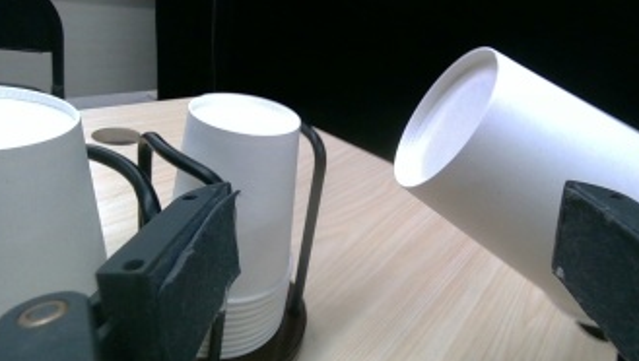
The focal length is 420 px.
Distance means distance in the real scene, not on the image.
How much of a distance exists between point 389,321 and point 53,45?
0.879 metres

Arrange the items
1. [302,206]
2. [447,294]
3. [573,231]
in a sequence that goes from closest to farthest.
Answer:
[573,231] < [447,294] < [302,206]

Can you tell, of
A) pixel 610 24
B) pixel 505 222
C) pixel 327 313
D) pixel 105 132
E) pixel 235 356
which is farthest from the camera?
pixel 610 24

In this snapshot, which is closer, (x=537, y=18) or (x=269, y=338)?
(x=269, y=338)

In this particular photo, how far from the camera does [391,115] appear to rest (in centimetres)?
124.0

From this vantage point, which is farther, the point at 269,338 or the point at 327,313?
the point at 327,313

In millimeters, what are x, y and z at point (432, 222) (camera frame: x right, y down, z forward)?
(122, 45, 446)

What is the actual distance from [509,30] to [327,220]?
2.818ft

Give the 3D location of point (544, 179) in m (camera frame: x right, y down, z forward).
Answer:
(0.069, 0.000, 0.124)

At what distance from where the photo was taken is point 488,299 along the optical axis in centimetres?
34.4

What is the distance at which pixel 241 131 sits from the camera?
0.189 m

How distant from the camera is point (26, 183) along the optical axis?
0.421ft

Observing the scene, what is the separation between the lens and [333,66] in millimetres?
1313

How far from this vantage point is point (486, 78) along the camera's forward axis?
0.140m

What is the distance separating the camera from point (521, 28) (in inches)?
38.89

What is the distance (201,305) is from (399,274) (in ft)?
0.970

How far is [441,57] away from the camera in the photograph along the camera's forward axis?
111.6 cm

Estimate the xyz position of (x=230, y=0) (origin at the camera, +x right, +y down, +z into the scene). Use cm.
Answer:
(-29.9, -60.9, 145.4)

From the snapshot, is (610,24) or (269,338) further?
(610,24)

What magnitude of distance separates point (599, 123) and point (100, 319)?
0.474 feet

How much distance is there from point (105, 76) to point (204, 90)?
38.8cm

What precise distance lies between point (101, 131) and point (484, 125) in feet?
1.532

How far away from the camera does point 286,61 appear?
4.627 ft
